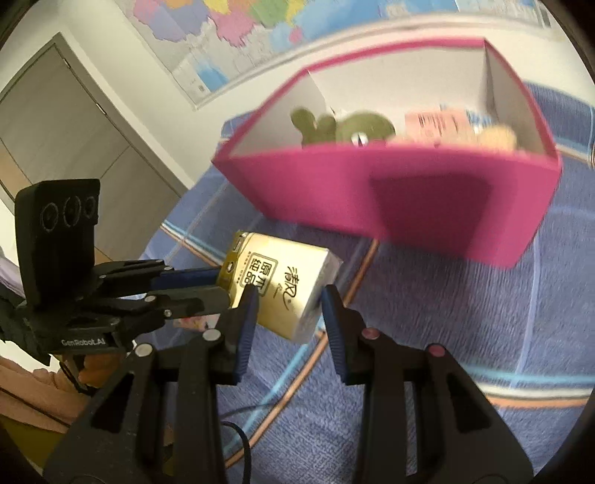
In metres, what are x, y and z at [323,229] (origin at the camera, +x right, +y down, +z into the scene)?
(0.036, -0.004, 0.235)

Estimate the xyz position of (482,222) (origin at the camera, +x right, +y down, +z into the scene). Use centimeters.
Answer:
(11.5, -0.7, 10.0)

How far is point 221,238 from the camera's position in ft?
1.05

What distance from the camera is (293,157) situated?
15.2cm

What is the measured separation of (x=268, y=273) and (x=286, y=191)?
0.10m

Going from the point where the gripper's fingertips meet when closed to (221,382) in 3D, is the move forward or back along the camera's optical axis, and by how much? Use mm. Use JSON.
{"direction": "back", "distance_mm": 65}

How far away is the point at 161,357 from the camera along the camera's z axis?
6.5 centimetres

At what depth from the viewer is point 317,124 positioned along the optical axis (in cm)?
23.8

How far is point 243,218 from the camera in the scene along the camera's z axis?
1.058 ft

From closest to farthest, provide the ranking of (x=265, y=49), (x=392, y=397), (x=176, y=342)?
(x=392, y=397)
(x=176, y=342)
(x=265, y=49)

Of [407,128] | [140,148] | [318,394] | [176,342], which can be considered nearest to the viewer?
[318,394]

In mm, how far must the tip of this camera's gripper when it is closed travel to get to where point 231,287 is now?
38

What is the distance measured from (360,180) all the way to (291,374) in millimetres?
152

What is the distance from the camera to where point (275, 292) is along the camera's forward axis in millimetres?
121

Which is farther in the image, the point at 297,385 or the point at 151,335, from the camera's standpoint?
the point at 151,335

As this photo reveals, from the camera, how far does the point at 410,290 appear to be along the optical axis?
0.501 ft

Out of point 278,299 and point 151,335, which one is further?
point 151,335

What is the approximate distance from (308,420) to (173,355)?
0.400ft

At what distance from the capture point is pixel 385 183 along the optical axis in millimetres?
127

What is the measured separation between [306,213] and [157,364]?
0.19 m

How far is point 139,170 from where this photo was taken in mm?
1154

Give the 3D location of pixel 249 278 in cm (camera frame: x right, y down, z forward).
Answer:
(-2.3, 2.7, 13.2)

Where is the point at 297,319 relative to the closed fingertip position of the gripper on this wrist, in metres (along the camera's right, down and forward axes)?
(0.003, 0.007, -0.019)

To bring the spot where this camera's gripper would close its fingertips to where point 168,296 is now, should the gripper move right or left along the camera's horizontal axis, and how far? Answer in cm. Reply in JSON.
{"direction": "left", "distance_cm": 7.0}

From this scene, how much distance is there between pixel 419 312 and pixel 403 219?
68 millimetres

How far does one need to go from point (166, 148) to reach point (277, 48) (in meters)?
1.14
